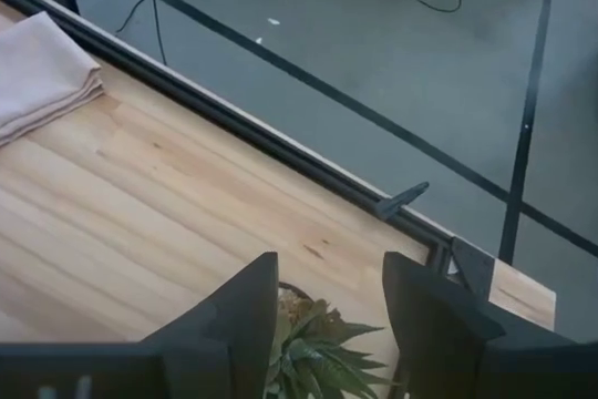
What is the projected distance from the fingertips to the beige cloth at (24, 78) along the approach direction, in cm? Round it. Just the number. 31
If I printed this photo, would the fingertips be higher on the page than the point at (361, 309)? Yes
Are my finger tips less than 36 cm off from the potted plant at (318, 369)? Yes
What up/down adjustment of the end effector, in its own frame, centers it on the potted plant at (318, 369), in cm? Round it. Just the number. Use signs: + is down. 15
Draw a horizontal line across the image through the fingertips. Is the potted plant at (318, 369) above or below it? Below
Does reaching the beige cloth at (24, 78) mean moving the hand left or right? left
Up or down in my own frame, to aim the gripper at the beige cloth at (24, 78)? up
